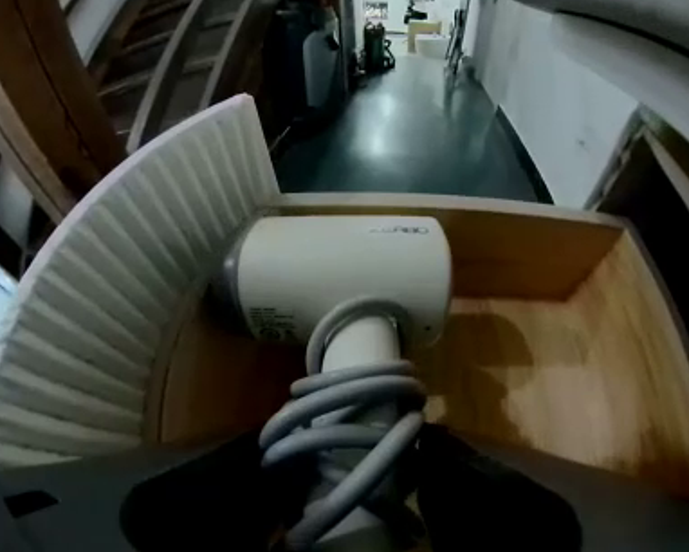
Prompt: Can you tell how far the point at (422, 163) is from the camera? Reply in plain English.
Response: Close to 1360 mm.

Prompt: Give the depth of the point at (464, 175) relative to the camera. Reply in plain English.
Response: I'd estimate 1267 mm.

Prompt: The point at (558, 136) — depth? Reply in plain English.
Response: That's 934 mm.

Prompt: The point at (199, 125) is how far from the camera? Reply in plain English.
Response: It's roughly 124 mm from the lens.

